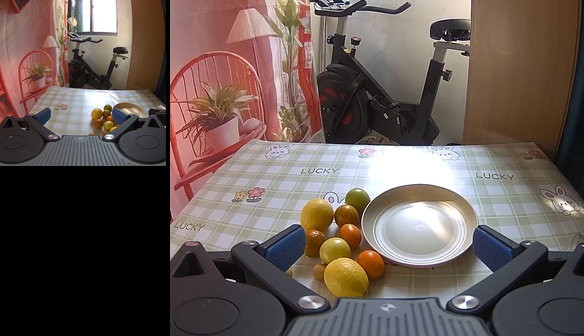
depth to the exercise bike @ [376, 89]: 1281 millimetres
est. distance the exercise bike @ [376, 89] to the printed backdrop @ [179, 54]: 933 millimetres
closer to camera (the spot at [328, 156] vs the spot at [521, 191]): The spot at [521, 191]
